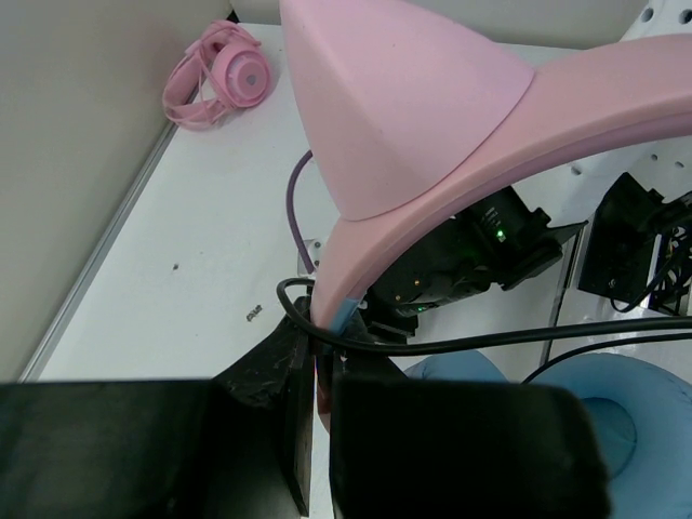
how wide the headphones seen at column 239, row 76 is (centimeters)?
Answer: Around 20.2 centimeters.
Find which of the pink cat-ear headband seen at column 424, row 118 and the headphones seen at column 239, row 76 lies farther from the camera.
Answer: The headphones.
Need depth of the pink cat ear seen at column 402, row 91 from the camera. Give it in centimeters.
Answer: Around 8.0 centimeters.
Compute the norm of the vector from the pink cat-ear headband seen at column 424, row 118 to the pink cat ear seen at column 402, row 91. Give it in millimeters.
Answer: Around 7 millimeters.
